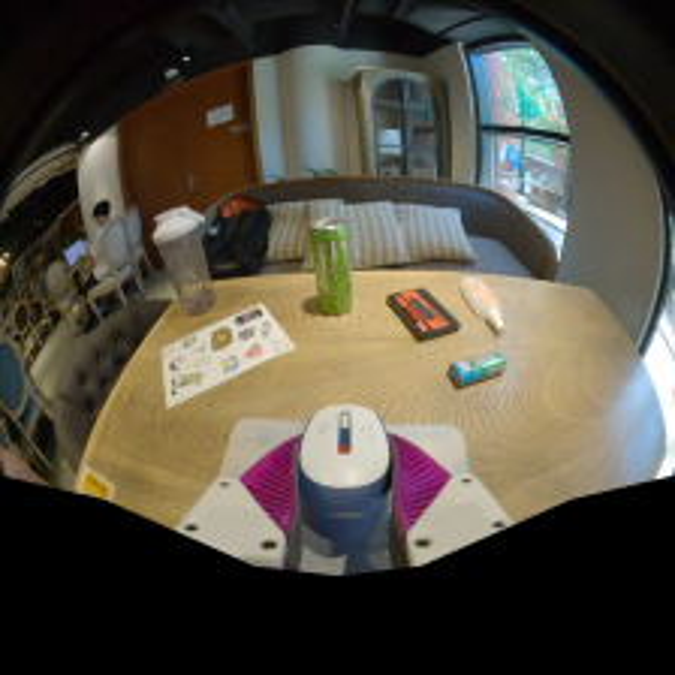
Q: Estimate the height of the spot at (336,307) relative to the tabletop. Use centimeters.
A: 1.5 centimetres
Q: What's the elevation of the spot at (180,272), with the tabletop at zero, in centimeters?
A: 9.8 centimetres
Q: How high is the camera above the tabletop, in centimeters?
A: 26.1 centimetres
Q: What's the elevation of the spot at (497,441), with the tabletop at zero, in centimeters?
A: 0.0 centimetres
